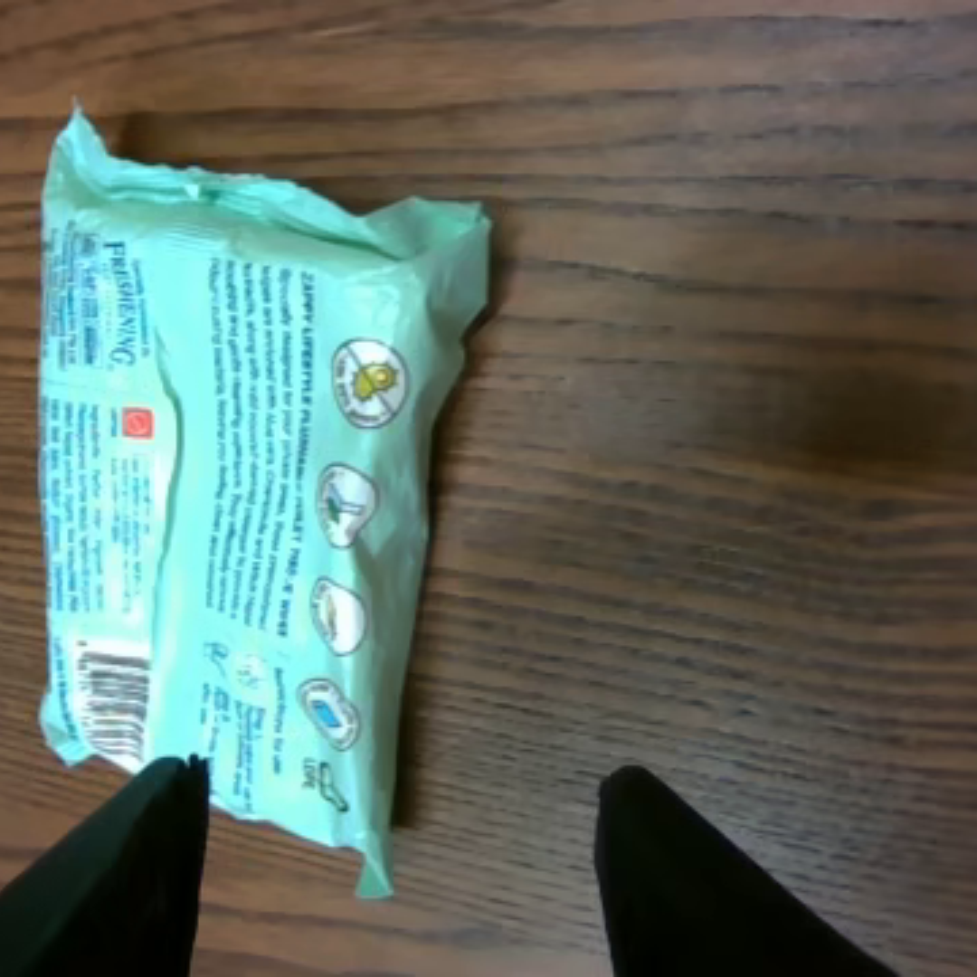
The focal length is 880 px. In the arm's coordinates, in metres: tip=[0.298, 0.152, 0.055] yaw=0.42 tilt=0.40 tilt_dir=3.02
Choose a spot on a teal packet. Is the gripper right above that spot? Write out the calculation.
Teal packet: at (256, 313)
Where the gripper would land: (532, 611)
Offset right in the picture ≈ -0.038 m
Offset up in the picture ≈ 0.051 m
Picture right, in the arm's axes = (cos(yaw), sin(yaw)) = (cos(0.42), sin(0.42)) = (0.913, 0.408)
Picture up, in the arm's axes = (-sin(yaw), cos(yaw)) = (-0.408, 0.913)
Move = offset right * picture right + offset up * picture up = -0.038 * (0.913, 0.408) + 0.051 * (-0.408, 0.913) = (-0.056, 0.031) m
New position = tip + move = (0.298, 0.152) + (-0.056, 0.031) = (0.242, 0.183) m
Length of the move = sqrt((-0.056)^2 + 0.031^2) = 0.064 m
Lined up (within 0.02 m)? 0.064 >= 0.02, so no
